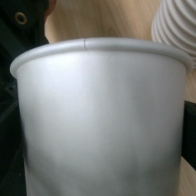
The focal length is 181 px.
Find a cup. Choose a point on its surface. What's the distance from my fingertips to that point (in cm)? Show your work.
Where the fingertips would meet: pixel (92, 109), depth ≈ 11.2 cm
Cup: pixel (102, 120), depth ≈ 6.1 cm
Ahead = object depth − fingertip depth = 6.1 − 11.2 = -5.1 cm
Right of the fingertips ≈ -0.1 cm
Down from the fingertips ≈ 0.1 cm
Total distance = √(ahead² + right² + down²) = √((-5.1)² + (-0.1)² + 0.1²) = 5.1 cm
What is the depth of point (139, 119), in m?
0.063
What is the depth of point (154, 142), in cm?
6.6
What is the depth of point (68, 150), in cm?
6.4
